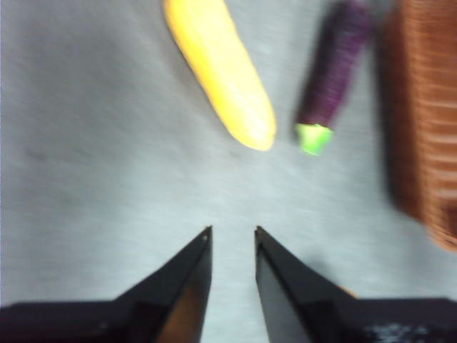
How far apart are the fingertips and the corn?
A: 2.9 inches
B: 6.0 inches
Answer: B
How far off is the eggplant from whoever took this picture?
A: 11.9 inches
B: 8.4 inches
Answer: A
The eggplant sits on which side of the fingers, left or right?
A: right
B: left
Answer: A
